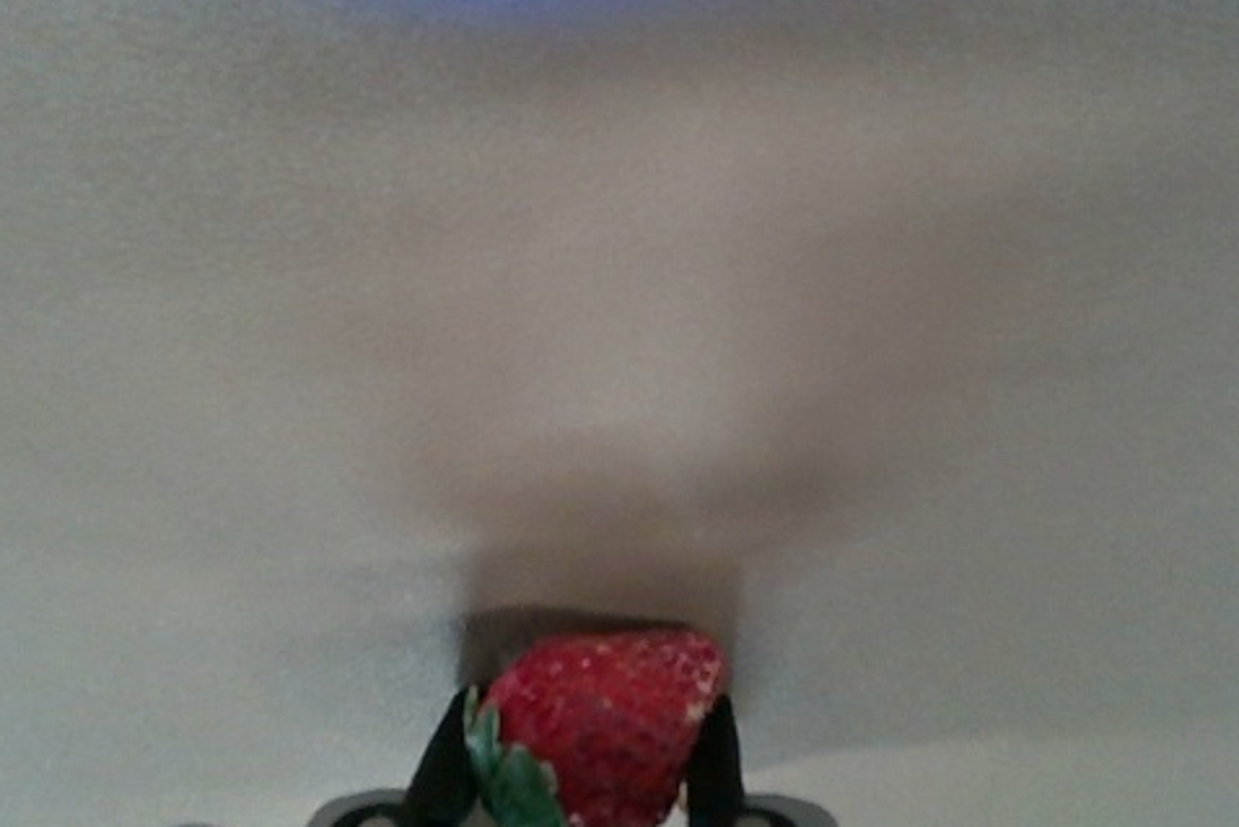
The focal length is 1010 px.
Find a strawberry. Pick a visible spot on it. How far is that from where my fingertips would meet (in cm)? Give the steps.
Where the fingertips would meet: pixel (596, 753), depth ≈ 16.4 cm
Strawberry: pixel (584, 732), depth ≈ 13.1 cm
Forward = object depth − fingertip depth = 13.1 − 16.4 = -3.3 cm
Right of the fingertips ≈ 0.1 cm
Down from the fingertips ≈ -1.5 cm
Total distance = √(forward² + right² + down²) = √((-3.3)² + 0.1² + (-1.5)²) = 3.6 cm
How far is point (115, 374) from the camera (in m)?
0.122
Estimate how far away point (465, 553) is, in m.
0.138
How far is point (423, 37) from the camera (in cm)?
10.0
